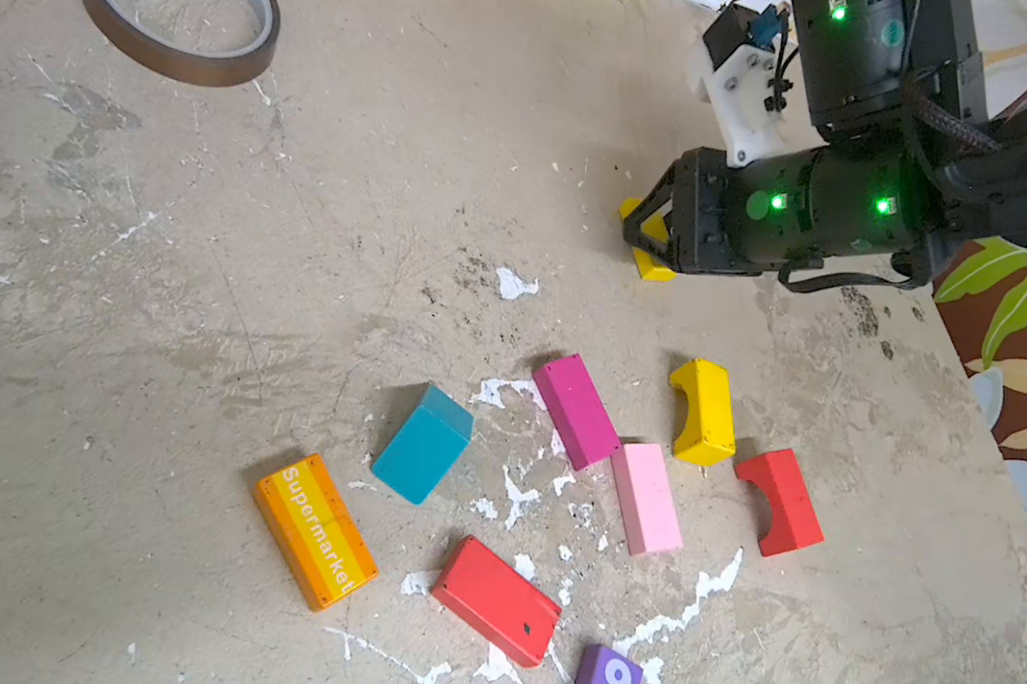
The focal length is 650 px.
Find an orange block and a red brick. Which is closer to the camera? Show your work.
Orange block: pixel (315, 529), depth: about 27.5 cm
Red brick: pixel (498, 601), depth: about 30.6 cm
Comparison: 27.5 < 30.6
Closer to the camera: orange block
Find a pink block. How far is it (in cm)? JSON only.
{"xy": [647, 496], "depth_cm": 37.8}
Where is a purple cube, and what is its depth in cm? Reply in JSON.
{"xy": [608, 683], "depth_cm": 32.2}
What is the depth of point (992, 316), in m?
0.738
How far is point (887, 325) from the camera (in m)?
0.636
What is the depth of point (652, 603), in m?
0.371
